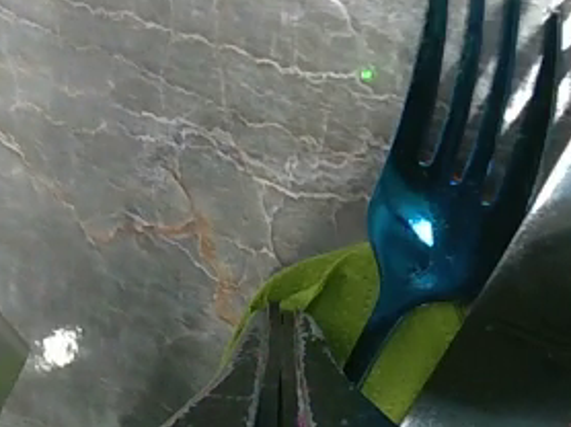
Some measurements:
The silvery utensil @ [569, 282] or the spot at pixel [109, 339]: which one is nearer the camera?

The silvery utensil @ [569, 282]

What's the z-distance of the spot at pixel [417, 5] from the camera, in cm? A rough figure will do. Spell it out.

Twelve centimetres

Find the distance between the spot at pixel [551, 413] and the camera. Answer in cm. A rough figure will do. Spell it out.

Twelve centimetres

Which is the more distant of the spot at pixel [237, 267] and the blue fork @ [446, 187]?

The spot at pixel [237, 267]

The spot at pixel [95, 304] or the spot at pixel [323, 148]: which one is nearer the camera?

The spot at pixel [323, 148]

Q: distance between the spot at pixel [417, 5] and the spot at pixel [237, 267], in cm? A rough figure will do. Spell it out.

Seven centimetres

